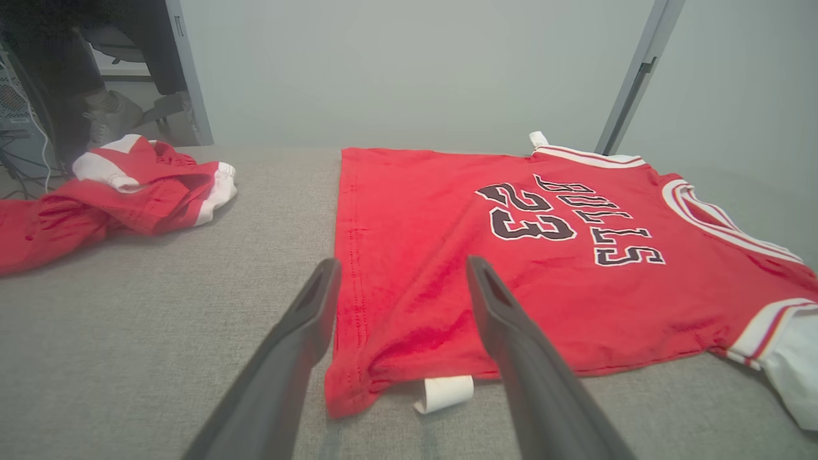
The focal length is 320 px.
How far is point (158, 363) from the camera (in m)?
0.172
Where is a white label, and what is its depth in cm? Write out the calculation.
Position in the image: (443, 393)
Opposite edges: (423, 396), (473, 392)
Span in pixels = √((473 - 423)² + (396 - 392)²) = 50 px
True span ≈ 2.6 cm
Distance from the camera = focal length × true span / span in pixels = 320 × 2.6 / 50 = 16.6 cm
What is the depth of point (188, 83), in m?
0.646
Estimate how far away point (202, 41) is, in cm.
58.9
